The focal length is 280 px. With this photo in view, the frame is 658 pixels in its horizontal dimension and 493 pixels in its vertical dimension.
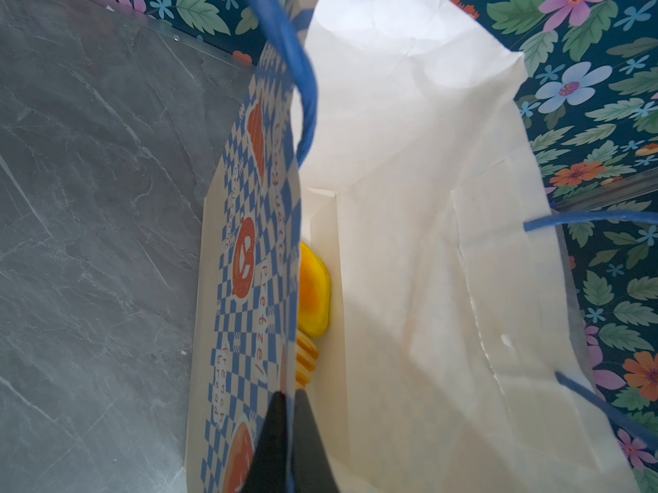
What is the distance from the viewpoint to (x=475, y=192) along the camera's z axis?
0.213 meters

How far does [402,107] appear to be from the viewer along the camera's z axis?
0.196m

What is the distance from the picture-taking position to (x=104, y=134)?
0.976 feet

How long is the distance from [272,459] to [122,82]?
0.438 metres

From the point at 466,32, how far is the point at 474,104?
0.152 ft

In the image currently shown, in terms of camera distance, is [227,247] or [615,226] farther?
[615,226]

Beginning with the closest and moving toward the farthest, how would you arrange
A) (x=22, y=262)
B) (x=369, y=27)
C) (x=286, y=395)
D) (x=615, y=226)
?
1. (x=286, y=395)
2. (x=369, y=27)
3. (x=22, y=262)
4. (x=615, y=226)

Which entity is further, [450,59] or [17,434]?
[17,434]

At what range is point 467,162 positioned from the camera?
213 mm

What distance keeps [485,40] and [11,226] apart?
41.3cm

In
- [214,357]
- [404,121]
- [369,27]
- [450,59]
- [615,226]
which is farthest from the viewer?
[615,226]

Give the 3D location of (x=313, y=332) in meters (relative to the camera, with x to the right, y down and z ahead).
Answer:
(-0.019, 0.087, 0.297)

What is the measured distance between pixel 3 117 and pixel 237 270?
1.137 feet

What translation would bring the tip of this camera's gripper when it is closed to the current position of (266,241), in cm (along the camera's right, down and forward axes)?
(-1.1, -5.3, 1.0)

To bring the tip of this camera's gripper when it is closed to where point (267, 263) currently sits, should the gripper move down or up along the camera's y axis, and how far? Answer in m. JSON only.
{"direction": "up", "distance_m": 0.046}

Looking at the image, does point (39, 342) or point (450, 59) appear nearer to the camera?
point (450, 59)

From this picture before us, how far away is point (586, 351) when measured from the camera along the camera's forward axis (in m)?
0.665

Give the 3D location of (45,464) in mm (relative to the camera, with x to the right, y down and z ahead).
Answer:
(-248, 179, 208)

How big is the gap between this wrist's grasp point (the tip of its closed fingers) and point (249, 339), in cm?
3.5

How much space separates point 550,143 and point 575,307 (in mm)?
351

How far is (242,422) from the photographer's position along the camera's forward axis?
0.117 metres

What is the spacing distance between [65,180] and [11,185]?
0.046 m

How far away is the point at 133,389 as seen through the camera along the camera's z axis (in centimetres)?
25.2

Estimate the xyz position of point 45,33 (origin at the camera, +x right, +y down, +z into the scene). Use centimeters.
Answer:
(-34.6, -24.5, 29.4)

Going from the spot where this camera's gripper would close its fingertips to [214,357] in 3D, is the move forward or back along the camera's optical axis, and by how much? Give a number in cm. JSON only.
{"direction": "forward", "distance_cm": 9.4}

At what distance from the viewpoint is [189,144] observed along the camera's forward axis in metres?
0.345

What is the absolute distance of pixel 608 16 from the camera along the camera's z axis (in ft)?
1.321
